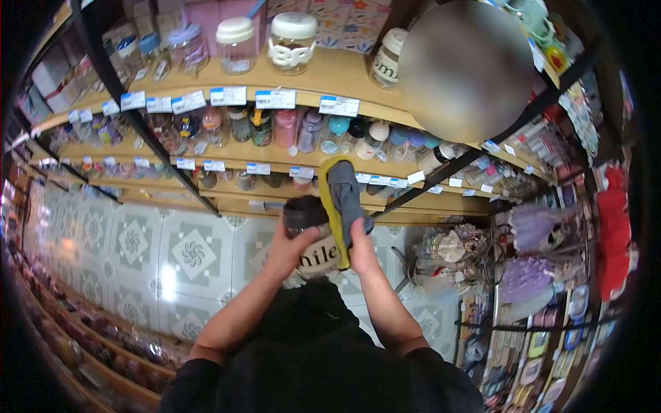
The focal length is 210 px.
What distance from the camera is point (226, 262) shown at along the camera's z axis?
1212 mm

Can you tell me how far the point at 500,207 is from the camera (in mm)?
1205

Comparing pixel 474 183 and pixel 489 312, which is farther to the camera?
pixel 489 312

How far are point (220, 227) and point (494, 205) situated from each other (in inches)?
76.33

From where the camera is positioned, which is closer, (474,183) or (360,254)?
(360,254)

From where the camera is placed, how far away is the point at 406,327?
0.33 metres

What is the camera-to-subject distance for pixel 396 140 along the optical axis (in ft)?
2.07

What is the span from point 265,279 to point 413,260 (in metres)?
1.22

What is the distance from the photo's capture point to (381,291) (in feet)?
1.08

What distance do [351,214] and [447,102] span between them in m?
0.42

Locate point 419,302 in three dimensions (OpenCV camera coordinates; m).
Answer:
(0.687, 0.774, 1.260)

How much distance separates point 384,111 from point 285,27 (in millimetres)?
289

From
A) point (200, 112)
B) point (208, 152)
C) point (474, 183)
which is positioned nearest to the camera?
point (200, 112)

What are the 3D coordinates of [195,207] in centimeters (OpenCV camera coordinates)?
(-87.7, 9.1, 126.8)

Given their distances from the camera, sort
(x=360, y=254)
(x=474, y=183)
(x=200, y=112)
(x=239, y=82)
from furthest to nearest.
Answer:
(x=474, y=183), (x=200, y=112), (x=239, y=82), (x=360, y=254)

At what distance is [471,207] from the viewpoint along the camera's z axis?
3.966 ft

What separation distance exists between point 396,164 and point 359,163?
0.14m

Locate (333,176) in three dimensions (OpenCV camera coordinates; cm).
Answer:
(1.4, -2.4, 28.4)

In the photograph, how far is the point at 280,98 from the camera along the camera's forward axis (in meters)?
0.37

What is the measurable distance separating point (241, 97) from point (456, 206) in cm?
142.2

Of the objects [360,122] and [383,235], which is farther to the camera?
[383,235]

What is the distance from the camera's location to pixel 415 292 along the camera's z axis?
126.4 cm

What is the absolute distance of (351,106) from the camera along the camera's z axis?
0.40 meters
